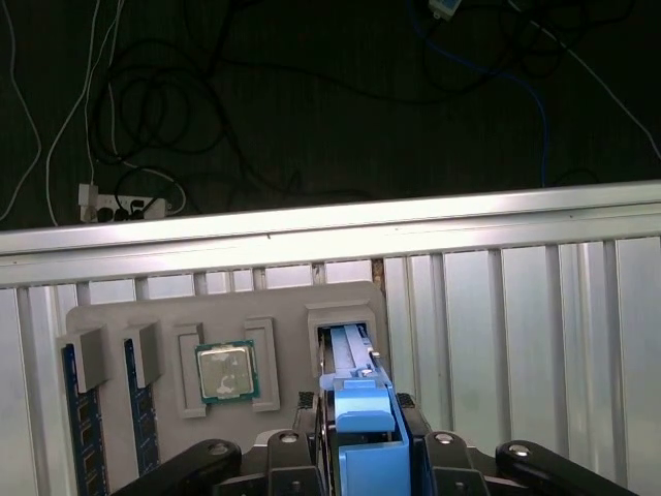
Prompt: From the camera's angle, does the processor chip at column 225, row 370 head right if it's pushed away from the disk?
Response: no

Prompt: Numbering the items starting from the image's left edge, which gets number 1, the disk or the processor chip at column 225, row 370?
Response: the processor chip

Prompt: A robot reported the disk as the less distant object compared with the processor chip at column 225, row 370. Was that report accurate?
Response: yes

